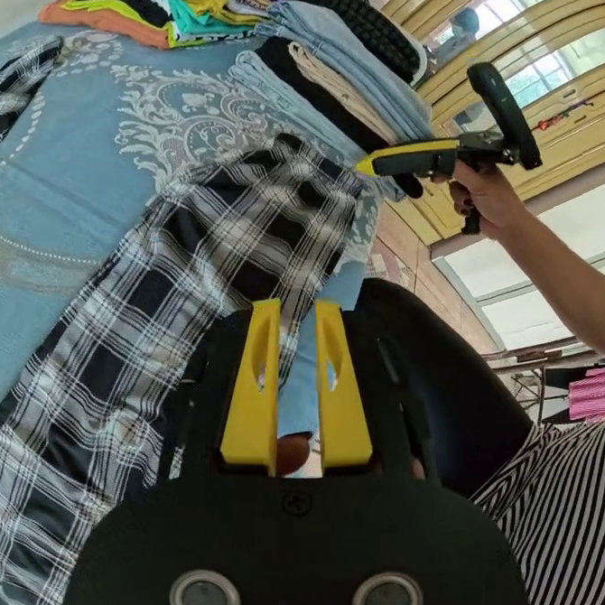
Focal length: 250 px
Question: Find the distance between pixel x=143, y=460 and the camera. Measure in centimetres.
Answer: around 16.3cm

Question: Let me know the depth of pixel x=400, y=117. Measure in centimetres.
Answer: around 34.2cm

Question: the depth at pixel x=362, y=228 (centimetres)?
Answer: around 40.1cm

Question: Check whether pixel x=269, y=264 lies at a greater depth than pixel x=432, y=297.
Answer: no

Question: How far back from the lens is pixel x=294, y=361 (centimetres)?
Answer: around 27.3cm

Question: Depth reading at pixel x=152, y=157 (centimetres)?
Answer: around 24.9cm

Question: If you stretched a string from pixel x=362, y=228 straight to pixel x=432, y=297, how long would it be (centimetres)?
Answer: around 155.5cm

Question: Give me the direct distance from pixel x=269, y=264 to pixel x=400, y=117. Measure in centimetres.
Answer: around 33.9cm

